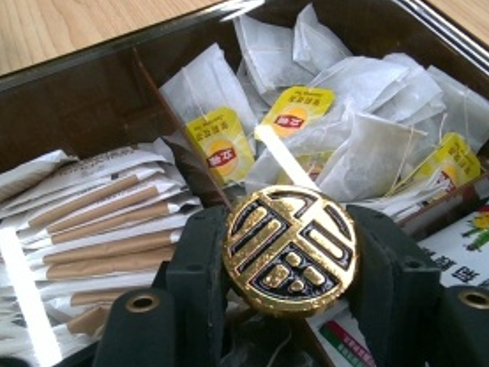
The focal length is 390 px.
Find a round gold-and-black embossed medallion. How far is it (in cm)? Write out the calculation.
Pixel: (290, 244)
Edges: (290, 186), (290, 314)
Apparent span = 314 - 186 = 128 px
Actual span ≈ 3.1 cm
Depth = focal length · actual span / apparent span = 390 · 3.1 / 128 = 9.4 cm
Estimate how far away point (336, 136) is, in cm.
14.3
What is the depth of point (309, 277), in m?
0.09
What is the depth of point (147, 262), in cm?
12.7
